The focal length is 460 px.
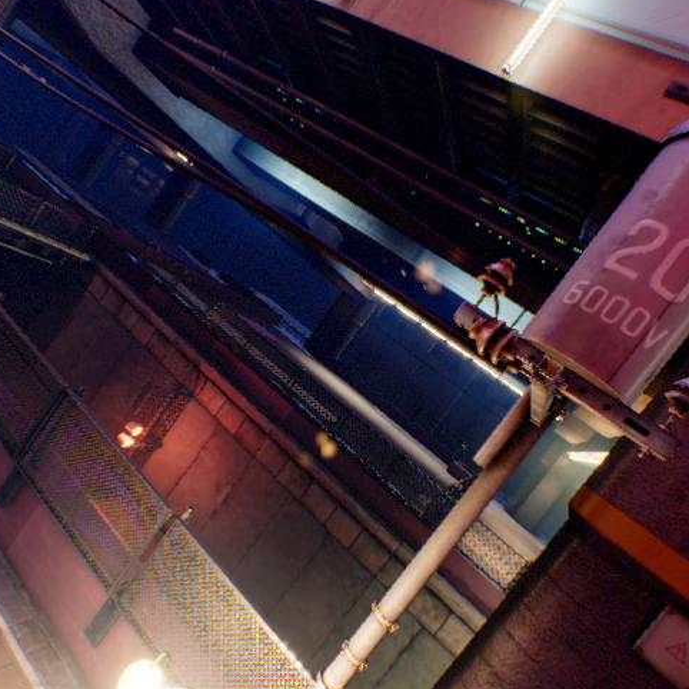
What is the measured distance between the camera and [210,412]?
18084mm

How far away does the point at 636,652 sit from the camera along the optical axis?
422 cm

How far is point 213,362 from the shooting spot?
61.5 ft

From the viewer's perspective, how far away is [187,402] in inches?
728

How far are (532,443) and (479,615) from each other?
11.9 m

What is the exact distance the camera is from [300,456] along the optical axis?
52.4 ft

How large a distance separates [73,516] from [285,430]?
11.5 metres

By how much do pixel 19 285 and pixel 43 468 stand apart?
22631mm

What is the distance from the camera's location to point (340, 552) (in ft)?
48.8

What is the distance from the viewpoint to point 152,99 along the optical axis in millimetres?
17580

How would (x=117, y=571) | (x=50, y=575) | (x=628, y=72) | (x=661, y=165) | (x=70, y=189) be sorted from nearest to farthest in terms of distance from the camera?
(x=661, y=165) → (x=117, y=571) → (x=50, y=575) → (x=628, y=72) → (x=70, y=189)

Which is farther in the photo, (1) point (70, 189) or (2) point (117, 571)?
(1) point (70, 189)

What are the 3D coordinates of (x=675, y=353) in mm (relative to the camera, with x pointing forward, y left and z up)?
(6374, -4812, -150)

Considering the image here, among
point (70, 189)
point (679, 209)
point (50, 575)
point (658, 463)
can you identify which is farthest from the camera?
point (70, 189)

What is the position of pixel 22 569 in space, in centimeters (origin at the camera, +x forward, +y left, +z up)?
(576, 400, -282)

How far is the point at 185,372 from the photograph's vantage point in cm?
1890

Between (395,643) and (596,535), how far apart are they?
1152 centimetres

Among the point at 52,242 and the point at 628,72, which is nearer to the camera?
the point at 628,72

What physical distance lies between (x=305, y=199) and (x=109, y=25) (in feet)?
26.7

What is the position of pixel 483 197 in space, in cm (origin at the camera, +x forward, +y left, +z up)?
(1012, -309, 318)

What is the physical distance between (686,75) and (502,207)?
4.03m

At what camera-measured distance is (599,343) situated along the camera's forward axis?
2.50 meters

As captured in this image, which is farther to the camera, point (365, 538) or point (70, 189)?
point (70, 189)
